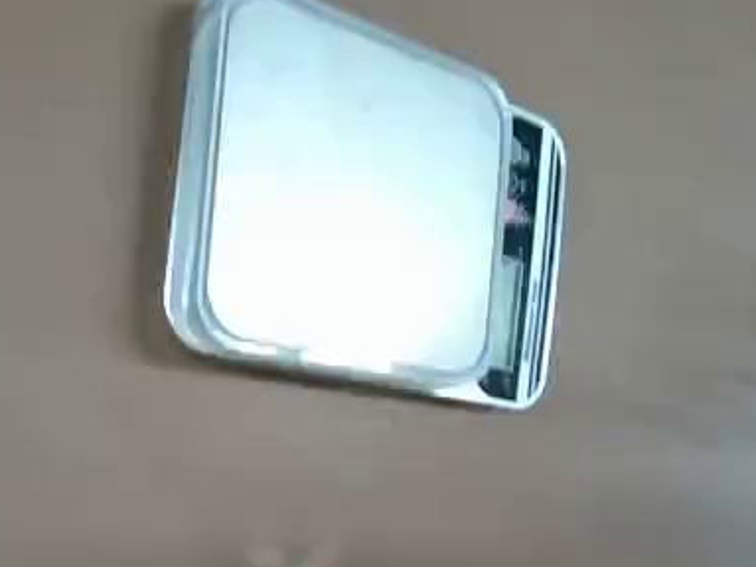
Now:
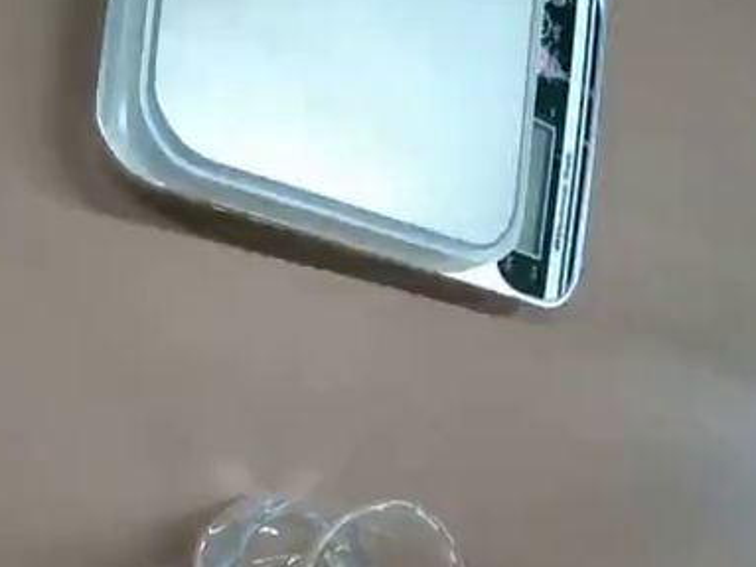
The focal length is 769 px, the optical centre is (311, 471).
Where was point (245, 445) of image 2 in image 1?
[276, 533]
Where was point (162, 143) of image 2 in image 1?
[211, 326]
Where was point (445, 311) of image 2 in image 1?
[434, 413]
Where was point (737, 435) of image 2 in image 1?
[697, 491]
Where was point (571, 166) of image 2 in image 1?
[537, 292]
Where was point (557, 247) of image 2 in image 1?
[526, 359]
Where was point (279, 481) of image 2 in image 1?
[303, 559]
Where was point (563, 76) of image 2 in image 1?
[529, 220]
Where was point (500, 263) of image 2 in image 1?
[478, 379]
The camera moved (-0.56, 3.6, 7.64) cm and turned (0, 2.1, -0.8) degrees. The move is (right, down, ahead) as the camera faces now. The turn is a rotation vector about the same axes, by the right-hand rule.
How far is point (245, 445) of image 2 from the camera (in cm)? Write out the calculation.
Same point in image 1: (276, 533)
Lens distortion: small
Corrected for the turn = (276, 533) rotated by (0, -2.1, 0.8) degrees = (247, 532)
Parallax in y = 532 - 445 = 87 px
Pixels from centre = 532 - 471 = 61 px
Depth = (focal length * move down - pixels from centre * move ahead) / parallax = (769 * 3.6 - 61 * 7.64) / 87 = (2768.4 - 466.04) / 87 = 2302.36 / 87 = 26.5 cm
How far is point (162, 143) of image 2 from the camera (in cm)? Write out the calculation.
Same point in image 1: (211, 326)
Lens distortion: small
Corrected for the turn = (211, 326) rotated by (0, -2.1, 0.8) degrees = (184, 324)
Parallax in y = 324 - 143 = 181 px
Pixels from centre = 324 - 471 = -147 px
Depth = (focal length * move down - pixels from centre * move ahead) / parallax = (769 * 3.6 - (-147) * 7.64) / 181 = (2768.4 - (-1123.08)) / 181 = 3891.48 / 181 = 21.5 cm
